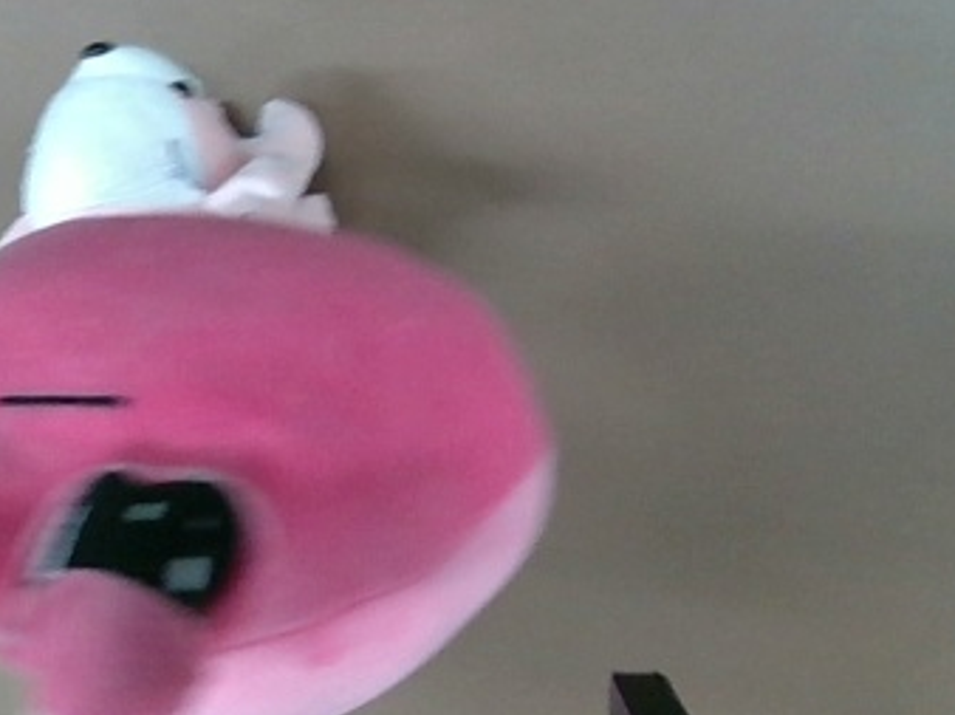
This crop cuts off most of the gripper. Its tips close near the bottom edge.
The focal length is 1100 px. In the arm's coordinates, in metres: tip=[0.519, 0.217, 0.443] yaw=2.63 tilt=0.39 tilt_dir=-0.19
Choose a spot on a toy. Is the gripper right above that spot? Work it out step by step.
Toy: pixel (193, 467)
Going straight down, the gripper lands at: (417, 521)
Gap right in the picture: about -0.040 m
Gap up in the picture: about 0.013 m
Picture right, in the arm's axes = (cos(yaw), sin(yaw)) = (cos(2.63), sin(2.63)) = (-0.872, 0.490)
Picture up, in the arm's axes = (-sin(yaw), cos(yaw)) = (-0.490, -0.872)
Move = gap right * picture right + gap up * picture up = -0.040 * (-0.872, 0.490) + 0.013 * (-0.490, -0.872) = (0.029, -0.031) m
Target = tip + move = (0.519, 0.217) + (0.029, -0.031) = (0.548, 0.186) m
Length of the move = sqrt(0.029^2 + (-0.031)^2) = 0.042 m
Lined up (within 0.02 m)? 0.042 >= 0.02, so no
